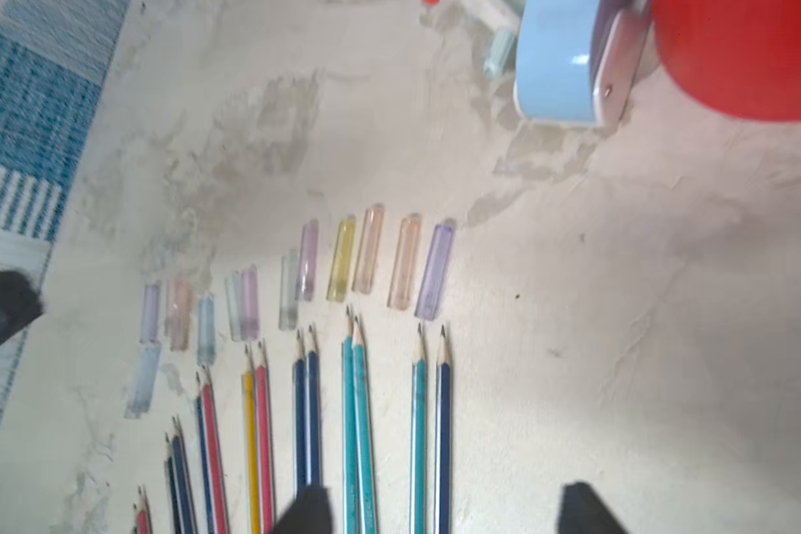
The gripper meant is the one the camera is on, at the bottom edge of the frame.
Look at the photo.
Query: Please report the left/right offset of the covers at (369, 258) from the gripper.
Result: left by 0.048 m
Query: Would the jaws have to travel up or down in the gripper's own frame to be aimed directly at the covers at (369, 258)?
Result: down
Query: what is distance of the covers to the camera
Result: 0.265 m
